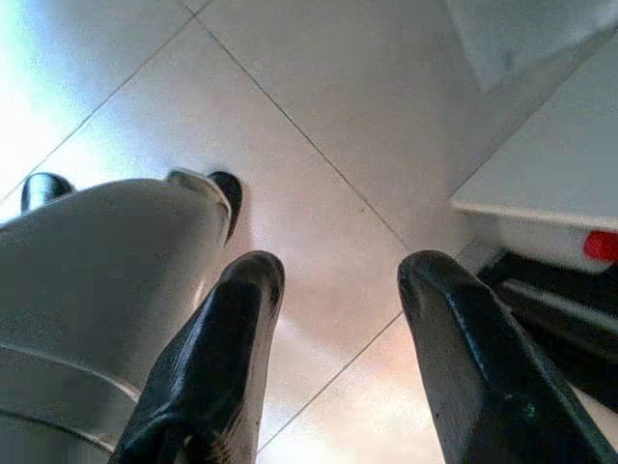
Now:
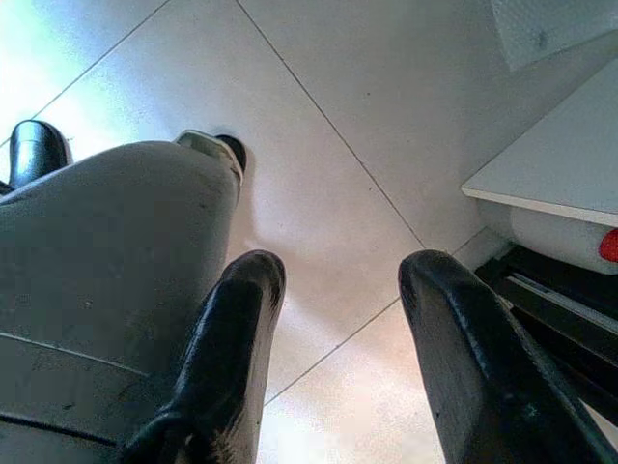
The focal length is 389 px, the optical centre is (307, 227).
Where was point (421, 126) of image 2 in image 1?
[405, 146]
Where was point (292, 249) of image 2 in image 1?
[290, 273]
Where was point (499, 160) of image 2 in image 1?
[482, 173]
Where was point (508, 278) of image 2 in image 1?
[503, 284]
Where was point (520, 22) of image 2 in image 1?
[487, 45]
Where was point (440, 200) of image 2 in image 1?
[430, 215]
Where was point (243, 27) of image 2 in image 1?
[230, 69]
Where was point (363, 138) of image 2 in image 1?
[351, 163]
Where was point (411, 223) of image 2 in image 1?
[405, 240]
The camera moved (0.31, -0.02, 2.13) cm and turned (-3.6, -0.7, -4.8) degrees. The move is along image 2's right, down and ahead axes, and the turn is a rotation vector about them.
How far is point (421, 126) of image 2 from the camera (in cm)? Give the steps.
Same point in image 1: (405, 146)
Lens distortion: small
Corrected for the turn = (405, 146) rotated by (3.6, 0.7, 4.8) degrees = (419, 129)
Parallax in y = 129 − 126 = 3 px, too small to triangulate
Depth by eye ≈ 60.5 cm
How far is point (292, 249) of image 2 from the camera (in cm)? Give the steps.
Same point in image 1: (290, 273)
Lens distortion: small
Corrected for the turn = (290, 273) rotated by (3.6, 0.7, 4.8) degrees = (292, 247)
Parallax in y = 247 − 249 = -2 px, too small to triangulate
Depth by eye ≈ 63.1 cm
